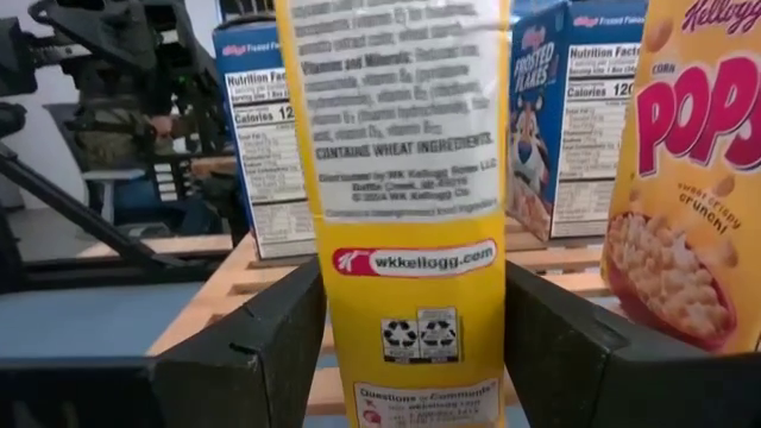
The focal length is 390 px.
Operator question: how far should I jog the arm left/right and up/down to center on the yellow cereal box seen at (683, 241)?
right 8.9 centimetres, up 0.4 centimetres
Operator check: the blue cereal box seen at (574, 55) left or right of TCP?
right
Guess how far the yellow cereal box seen at (683, 241) is from the lens.
roughly 12.4 centimetres
On the wrist camera, does the arm need to shift up or down to be pointed dead at the blue cereal box seen at (574, 55)?
up
Please report the distance between the lens and the blue cereal box seen at (574, 55).
roughly 17.5 centimetres
